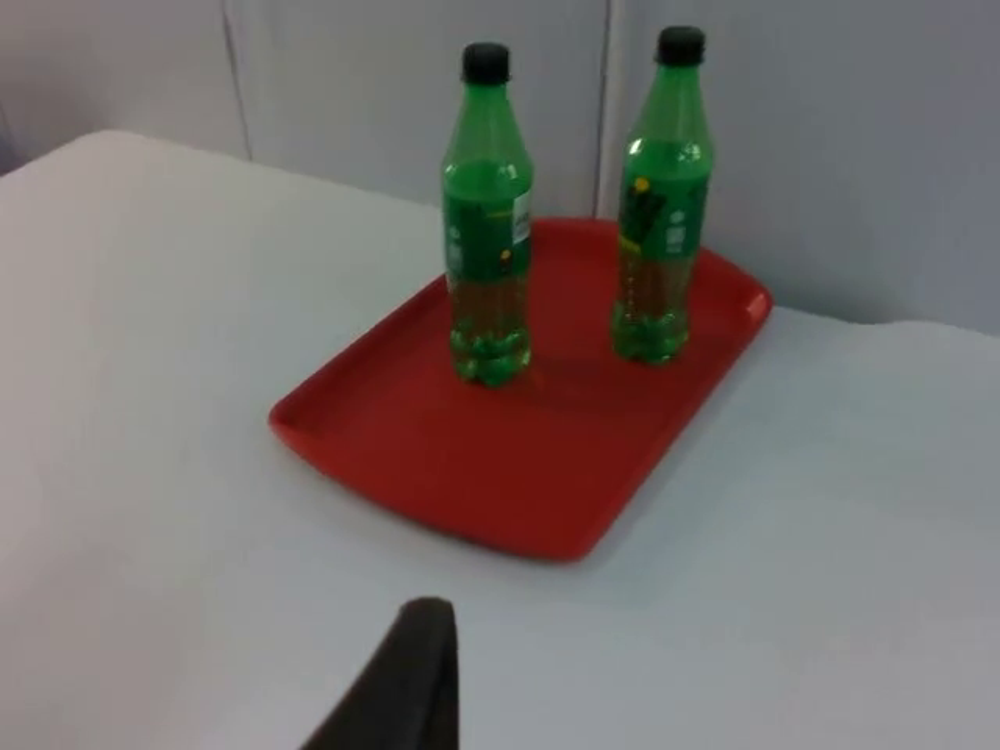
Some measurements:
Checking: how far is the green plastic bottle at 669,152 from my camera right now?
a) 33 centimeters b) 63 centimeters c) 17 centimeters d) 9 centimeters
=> b
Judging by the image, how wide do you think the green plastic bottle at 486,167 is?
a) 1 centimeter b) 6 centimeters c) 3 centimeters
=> b
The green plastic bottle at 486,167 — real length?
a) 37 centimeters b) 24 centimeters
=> b
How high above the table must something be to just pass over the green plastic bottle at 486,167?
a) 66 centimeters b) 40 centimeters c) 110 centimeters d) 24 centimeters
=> d
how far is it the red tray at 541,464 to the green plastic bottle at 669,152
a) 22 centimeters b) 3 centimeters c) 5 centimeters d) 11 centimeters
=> a
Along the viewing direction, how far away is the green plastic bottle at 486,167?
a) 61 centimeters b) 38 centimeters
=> a
